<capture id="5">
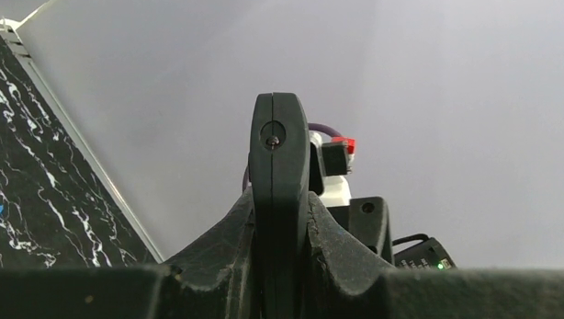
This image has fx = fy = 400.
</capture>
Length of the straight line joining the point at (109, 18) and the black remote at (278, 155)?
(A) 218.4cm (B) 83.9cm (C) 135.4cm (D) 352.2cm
B

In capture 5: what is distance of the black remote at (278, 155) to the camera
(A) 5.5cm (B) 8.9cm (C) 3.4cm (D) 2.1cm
B

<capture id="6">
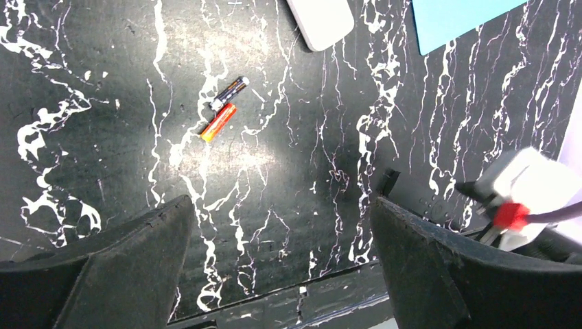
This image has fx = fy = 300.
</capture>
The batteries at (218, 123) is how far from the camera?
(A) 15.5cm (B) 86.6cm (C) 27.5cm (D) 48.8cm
C

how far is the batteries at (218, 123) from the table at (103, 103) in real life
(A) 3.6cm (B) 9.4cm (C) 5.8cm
B

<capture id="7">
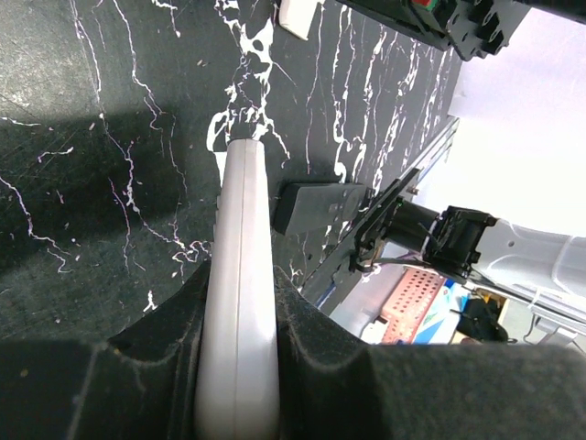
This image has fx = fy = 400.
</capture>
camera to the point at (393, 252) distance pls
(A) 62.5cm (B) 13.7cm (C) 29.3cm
A

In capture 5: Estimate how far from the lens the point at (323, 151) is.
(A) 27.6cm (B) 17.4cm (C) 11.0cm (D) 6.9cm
A

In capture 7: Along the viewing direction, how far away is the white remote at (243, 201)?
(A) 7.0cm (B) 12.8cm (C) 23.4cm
B

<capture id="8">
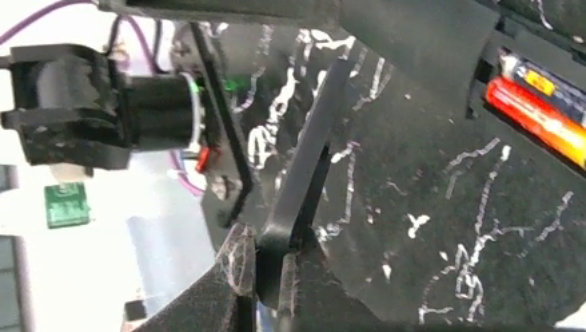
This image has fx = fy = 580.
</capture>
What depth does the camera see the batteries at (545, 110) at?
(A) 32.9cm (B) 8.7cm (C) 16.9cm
C

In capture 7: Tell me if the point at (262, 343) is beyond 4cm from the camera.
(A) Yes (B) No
A

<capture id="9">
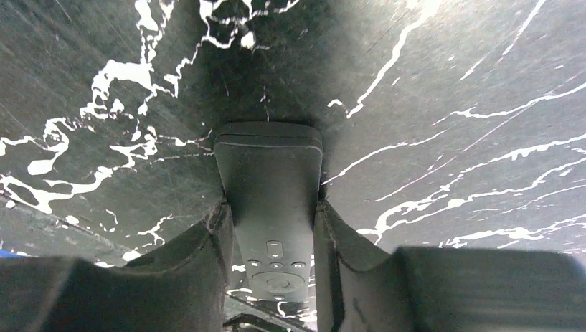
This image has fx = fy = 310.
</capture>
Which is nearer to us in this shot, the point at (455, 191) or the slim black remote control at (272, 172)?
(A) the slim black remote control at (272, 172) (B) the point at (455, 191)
A

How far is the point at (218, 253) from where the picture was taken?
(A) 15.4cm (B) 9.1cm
B

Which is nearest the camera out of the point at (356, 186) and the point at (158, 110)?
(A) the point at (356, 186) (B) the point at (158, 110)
B

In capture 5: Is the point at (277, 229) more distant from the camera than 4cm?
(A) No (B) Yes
B

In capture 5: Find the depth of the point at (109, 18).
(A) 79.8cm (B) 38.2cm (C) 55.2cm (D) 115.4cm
A

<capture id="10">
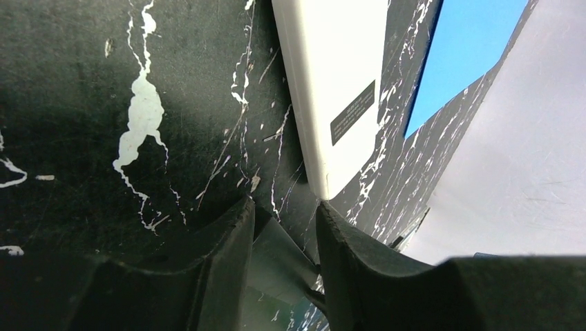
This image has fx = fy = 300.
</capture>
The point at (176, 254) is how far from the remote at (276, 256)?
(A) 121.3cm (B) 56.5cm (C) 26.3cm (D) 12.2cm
D

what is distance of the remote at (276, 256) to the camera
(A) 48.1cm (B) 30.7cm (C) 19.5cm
C

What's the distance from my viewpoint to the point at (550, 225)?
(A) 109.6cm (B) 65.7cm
B

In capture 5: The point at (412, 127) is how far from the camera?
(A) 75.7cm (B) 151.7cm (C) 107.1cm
A

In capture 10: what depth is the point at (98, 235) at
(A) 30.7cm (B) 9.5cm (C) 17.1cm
B

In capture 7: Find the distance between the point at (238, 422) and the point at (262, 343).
1.7cm

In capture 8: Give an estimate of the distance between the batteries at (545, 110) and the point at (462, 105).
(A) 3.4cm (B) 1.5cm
A

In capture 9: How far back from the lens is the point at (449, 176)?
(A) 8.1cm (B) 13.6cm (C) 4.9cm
B

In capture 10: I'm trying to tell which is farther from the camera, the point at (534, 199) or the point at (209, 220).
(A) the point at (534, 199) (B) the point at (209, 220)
A

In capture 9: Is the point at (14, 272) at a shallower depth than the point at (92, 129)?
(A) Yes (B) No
A

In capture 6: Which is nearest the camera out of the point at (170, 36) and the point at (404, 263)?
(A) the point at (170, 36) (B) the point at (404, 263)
B

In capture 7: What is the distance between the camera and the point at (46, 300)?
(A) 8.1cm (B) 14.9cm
B

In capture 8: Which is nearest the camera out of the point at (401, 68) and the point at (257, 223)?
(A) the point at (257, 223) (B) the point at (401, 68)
B

